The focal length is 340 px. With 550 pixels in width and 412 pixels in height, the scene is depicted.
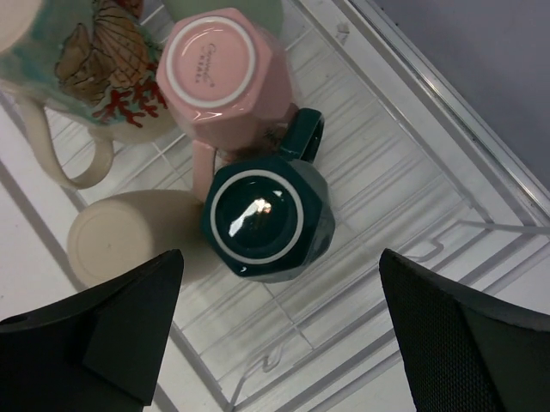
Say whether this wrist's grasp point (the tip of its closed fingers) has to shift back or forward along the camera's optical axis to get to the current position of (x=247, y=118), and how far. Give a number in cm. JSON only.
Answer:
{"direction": "forward", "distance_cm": 2.6}

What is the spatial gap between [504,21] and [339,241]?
0.213 metres

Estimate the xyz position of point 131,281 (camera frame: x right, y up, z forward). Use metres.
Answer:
(-0.047, -0.022, 0.106)

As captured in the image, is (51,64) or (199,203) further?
(199,203)

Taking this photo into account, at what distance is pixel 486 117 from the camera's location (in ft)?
1.003

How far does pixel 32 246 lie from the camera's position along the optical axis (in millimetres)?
355

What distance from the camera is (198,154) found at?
204 millimetres

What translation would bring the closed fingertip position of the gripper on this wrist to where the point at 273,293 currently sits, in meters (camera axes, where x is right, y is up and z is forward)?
(-0.006, -0.061, 0.173)

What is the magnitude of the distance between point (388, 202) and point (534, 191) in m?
0.130

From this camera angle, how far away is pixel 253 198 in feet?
0.546

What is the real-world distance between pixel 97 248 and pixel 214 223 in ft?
0.232

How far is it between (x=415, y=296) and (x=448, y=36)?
0.945ft

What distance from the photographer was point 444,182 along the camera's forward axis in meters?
0.305

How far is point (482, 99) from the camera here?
0.315 metres

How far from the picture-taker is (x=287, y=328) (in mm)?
320

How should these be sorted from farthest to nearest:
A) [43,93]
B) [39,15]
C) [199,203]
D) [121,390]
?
[199,203] → [43,93] → [39,15] → [121,390]

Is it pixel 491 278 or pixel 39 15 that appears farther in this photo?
pixel 491 278

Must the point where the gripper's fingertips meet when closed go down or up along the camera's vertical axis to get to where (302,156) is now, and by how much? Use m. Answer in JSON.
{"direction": "up", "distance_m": 0.050}

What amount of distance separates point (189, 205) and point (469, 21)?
268mm

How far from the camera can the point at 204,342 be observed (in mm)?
331

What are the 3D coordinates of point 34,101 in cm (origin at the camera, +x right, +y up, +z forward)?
(-14.5, 6.5, 19.6)

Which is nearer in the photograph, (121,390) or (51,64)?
(121,390)

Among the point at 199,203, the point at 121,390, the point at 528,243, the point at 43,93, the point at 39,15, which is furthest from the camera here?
the point at 528,243

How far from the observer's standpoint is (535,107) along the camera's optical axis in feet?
0.896

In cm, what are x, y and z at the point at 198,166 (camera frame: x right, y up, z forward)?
(-5.2, 2.8, 21.0)

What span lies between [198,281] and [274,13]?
246mm

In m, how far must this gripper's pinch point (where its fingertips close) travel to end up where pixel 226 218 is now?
0.035
